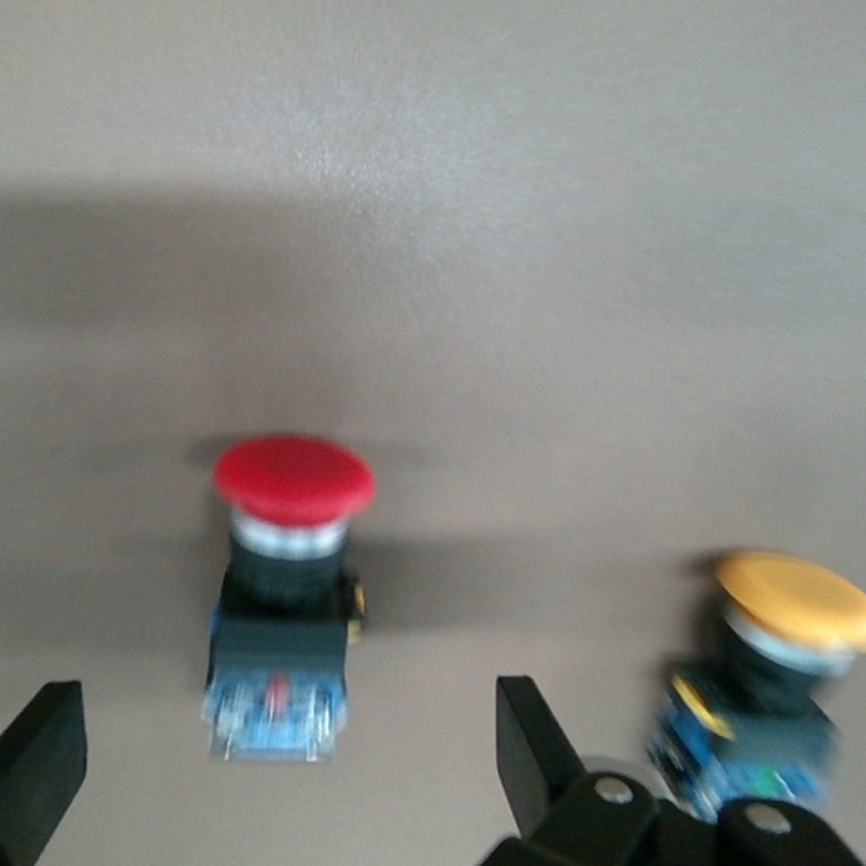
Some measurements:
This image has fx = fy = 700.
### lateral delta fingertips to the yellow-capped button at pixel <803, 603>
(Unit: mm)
That's 134 millimeters to the right.

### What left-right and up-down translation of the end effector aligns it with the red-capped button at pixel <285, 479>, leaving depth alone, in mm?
Go 1 millimeter to the left and 50 millimeters up.

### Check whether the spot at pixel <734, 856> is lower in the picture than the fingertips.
Yes.

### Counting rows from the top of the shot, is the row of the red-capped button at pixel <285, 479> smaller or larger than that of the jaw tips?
The row number is smaller for the red-capped button at pixel <285, 479>.

